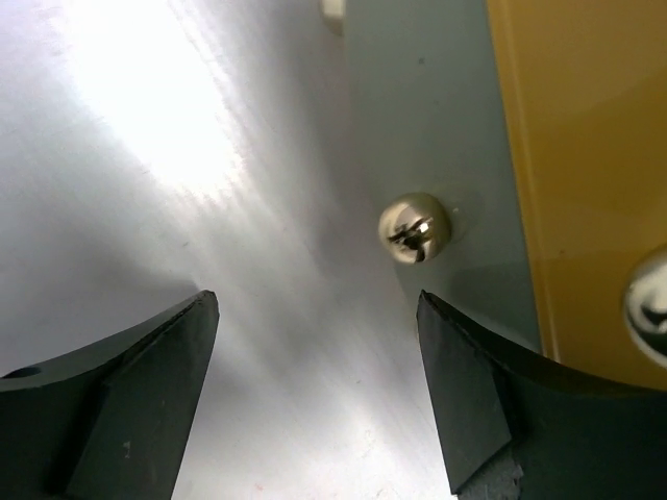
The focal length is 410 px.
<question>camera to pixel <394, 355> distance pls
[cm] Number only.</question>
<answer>21.5</answer>
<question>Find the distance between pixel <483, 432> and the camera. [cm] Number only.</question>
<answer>8.5</answer>
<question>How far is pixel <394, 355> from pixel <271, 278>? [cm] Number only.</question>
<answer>8.2</answer>
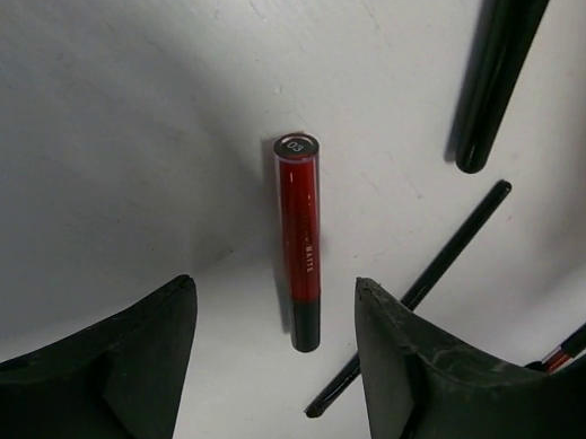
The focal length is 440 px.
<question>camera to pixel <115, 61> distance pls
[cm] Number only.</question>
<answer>9.9</answer>
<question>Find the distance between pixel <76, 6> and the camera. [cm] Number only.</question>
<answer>9.0</answer>
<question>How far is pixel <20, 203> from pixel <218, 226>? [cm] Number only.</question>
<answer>5.5</answer>
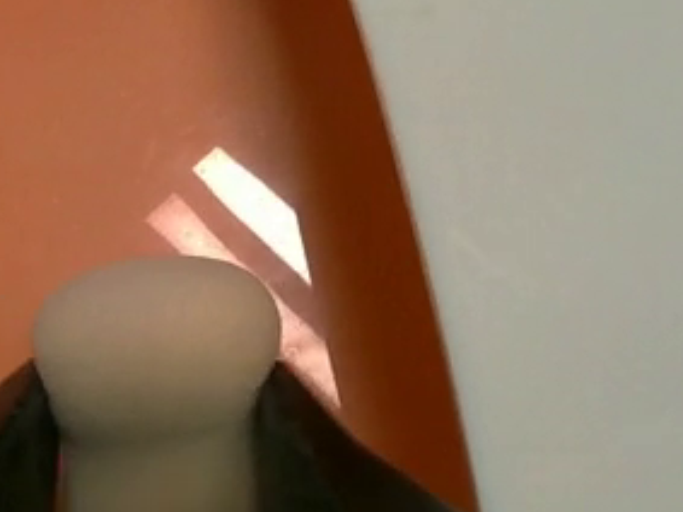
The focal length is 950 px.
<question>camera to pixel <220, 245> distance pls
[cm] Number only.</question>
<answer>19.0</answer>
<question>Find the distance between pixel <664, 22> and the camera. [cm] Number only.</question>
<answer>13.1</answer>
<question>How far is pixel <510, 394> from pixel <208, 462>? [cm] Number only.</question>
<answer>4.5</answer>
